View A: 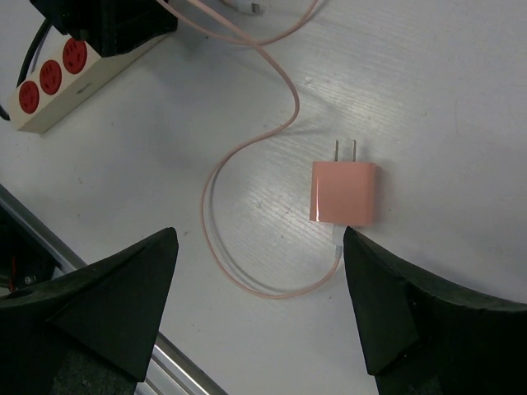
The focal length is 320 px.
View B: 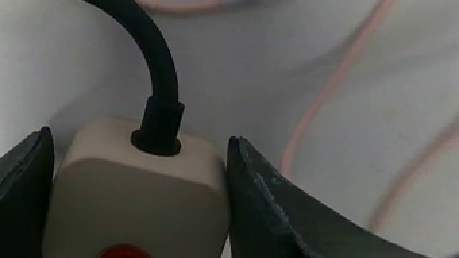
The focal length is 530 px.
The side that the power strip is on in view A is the left.
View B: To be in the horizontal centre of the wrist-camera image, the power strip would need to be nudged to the right.
